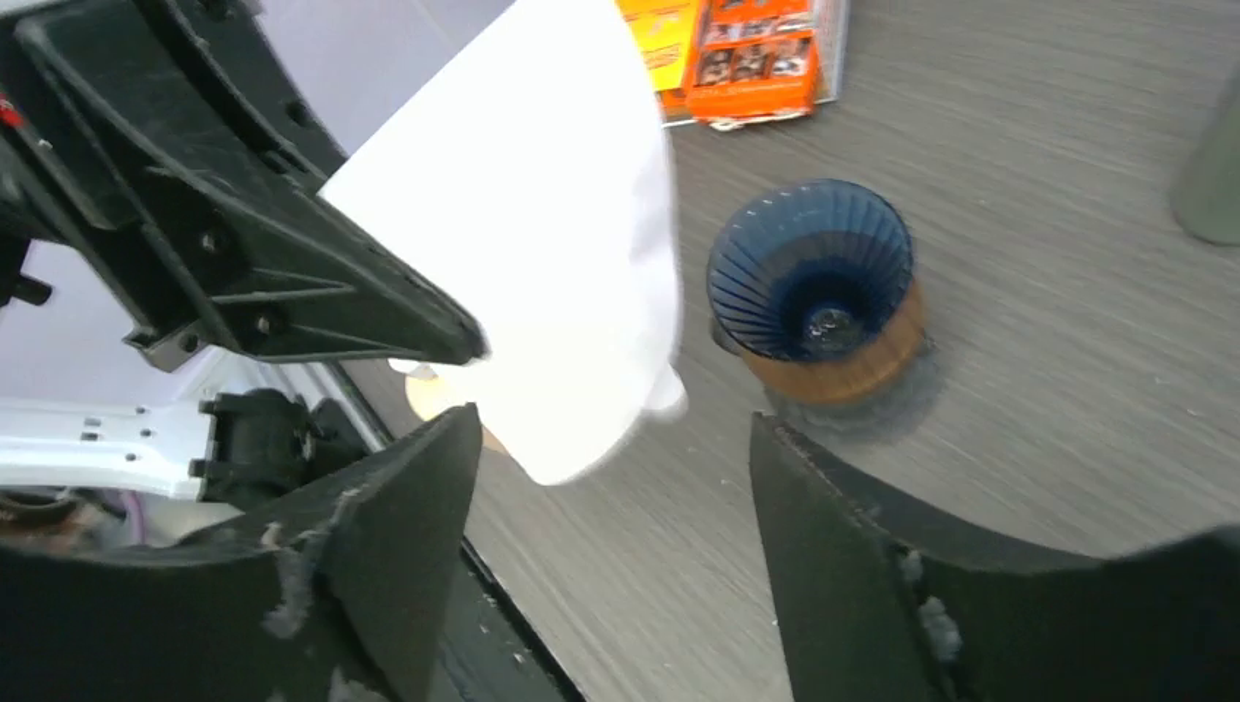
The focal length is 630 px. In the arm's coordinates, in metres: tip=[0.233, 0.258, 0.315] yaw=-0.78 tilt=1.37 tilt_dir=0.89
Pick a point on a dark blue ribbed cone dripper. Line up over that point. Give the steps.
Dark blue ribbed cone dripper: pixel (812, 255)
Where the gripper would land: (828, 574)
Offset right in the picture ≈ 0.033 m, after correcting for the viewing angle (in raw pixels, the point is left of the landing spot)
Offset up in the picture ≈ 0.150 m
Picture right, in the arm's axes = (cos(yaw), sin(yaw)) = (cos(-0.78), sin(-0.78)) = (0.711, -0.703)
Picture up, in the arm's axes = (-sin(yaw), cos(yaw)) = (0.703, 0.711)
Move = offset right * picture right + offset up * picture up = 0.033 * (0.711, -0.703) + 0.150 * (0.703, 0.711) = (0.129, 0.083) m
Goal = tip + move = (0.233, 0.258) + (0.129, 0.083) = (0.362, 0.341) m
Distance to move = sqrt(0.129^2 + 0.083^2) = 0.153 m
Lined up already (within 0.02 m)? 0.153 >= 0.02, so no
